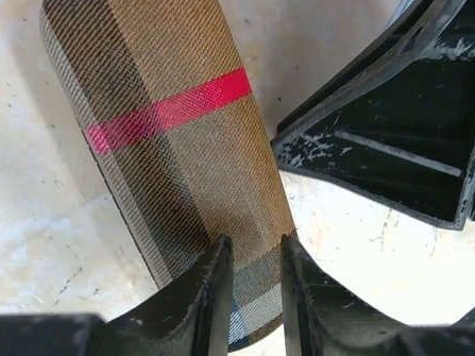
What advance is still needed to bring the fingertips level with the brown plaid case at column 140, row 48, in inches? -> About 1.4 in, forward only.
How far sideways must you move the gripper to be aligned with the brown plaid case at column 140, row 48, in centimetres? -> 3.7 cm left to line up with the brown plaid case at column 140, row 48.
